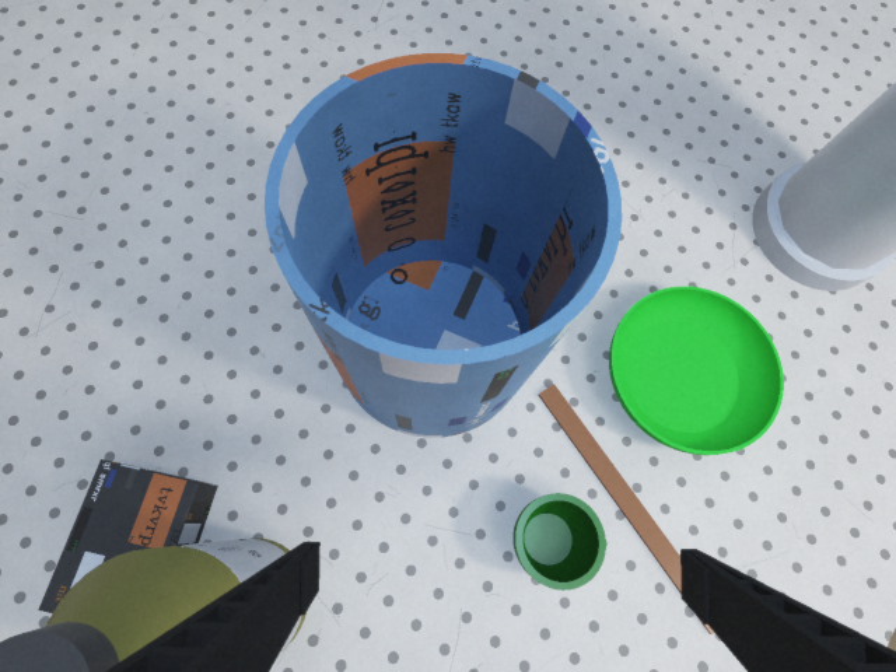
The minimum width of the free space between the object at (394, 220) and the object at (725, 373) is 4 centimetres.
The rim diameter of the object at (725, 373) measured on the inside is 10 centimetres.
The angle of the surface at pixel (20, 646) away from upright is 90 deg.
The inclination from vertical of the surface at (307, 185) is 0 deg.
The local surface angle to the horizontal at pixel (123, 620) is 64 deg.
